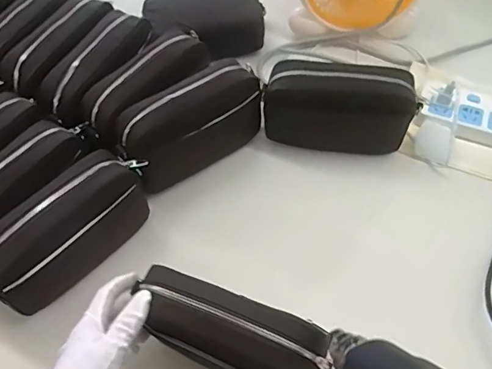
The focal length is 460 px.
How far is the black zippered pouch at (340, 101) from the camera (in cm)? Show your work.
Edge pixels: (263, 99), (416, 111)
Real size ≈ 21.0 cm
Apparent size = √((416 - 263)² + (111 - 99)²) = 153 px
Depth = focal length · real size / apparent size = 460 · 21.0 / 153 = 63.1 cm
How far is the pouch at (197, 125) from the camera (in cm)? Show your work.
Edge pixels: (125, 152), (259, 80)
Real size ≈ 20.0 cm
Apparent size = √((259 - 125)² + (152 - 80)²) = 152 px
Depth = focal length · real size / apparent size = 460 · 20.0 / 152 = 60.5 cm
